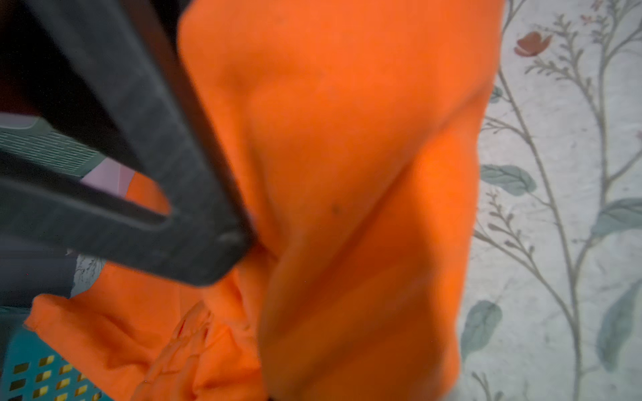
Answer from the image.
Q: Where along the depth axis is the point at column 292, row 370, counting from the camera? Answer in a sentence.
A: The estimated depth of the point at column 292, row 370 from the camera is 65 mm.
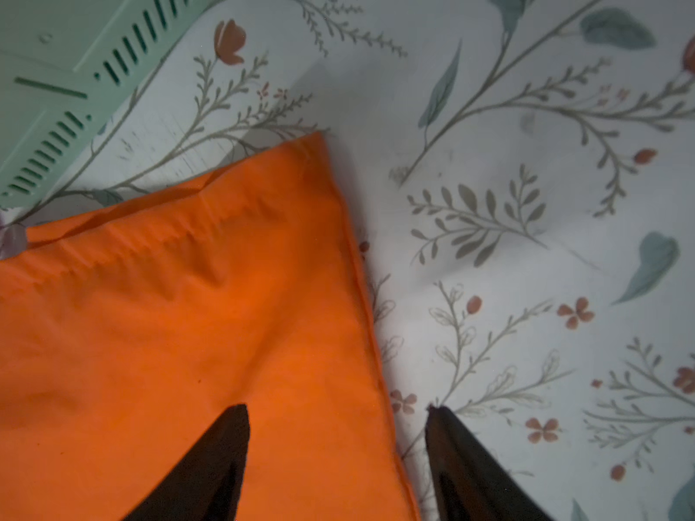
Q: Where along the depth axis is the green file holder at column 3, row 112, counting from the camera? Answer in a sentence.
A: The estimated depth of the green file holder at column 3, row 112 from the camera is 99 mm.
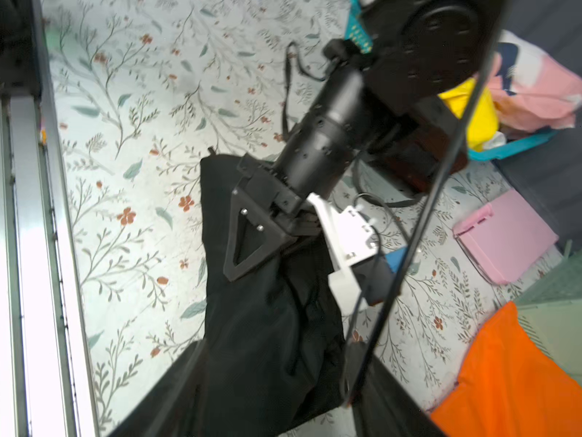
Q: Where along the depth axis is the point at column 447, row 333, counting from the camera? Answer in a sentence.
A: The estimated depth of the point at column 447, row 333 from the camera is 331 mm.
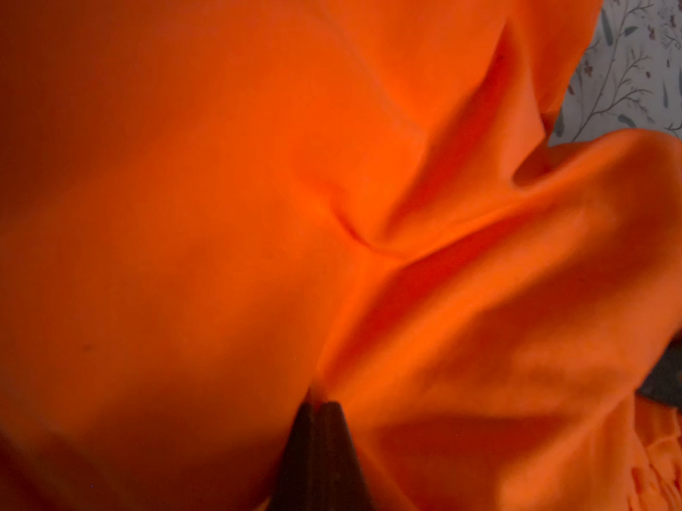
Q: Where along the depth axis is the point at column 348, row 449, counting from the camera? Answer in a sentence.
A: The estimated depth of the point at column 348, row 449 from the camera is 72 mm.
